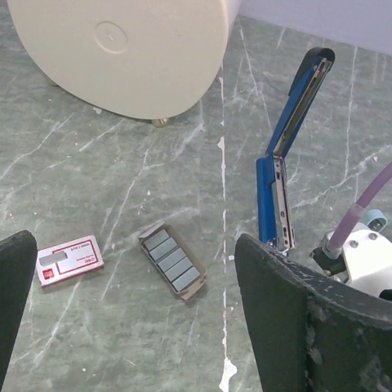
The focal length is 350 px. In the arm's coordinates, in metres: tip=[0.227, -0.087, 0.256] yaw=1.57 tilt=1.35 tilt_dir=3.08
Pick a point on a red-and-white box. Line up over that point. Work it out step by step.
Red-and-white box: pixel (70, 261)
Going straight down, the gripper lands at: (86, 316)
Error right in the picture ≈ -0.023 m
Error up in the picture ≈ 0.053 m
Picture right, in the arm's axes = (cos(yaw), sin(yaw)) = (cos(1.57), sin(1.57)) = (0.001, 1.000)
Picture up, in the arm's axes = (-sin(yaw), cos(yaw)) = (-1.000, 0.001)
Move = error right · picture right + error up · picture up = -0.023 · (0.001, 1.000) + 0.053 · (-1.000, 0.001) = (-0.053, -0.023) m
Target = tip + move = (0.227, -0.087) + (-0.053, -0.023) = (0.174, -0.110) m
Distance to move = √((-0.053)² + (-0.023)²) = 0.058 m
Already lined up (within 0.02 m)? 0.058 ≥ 0.02, so no
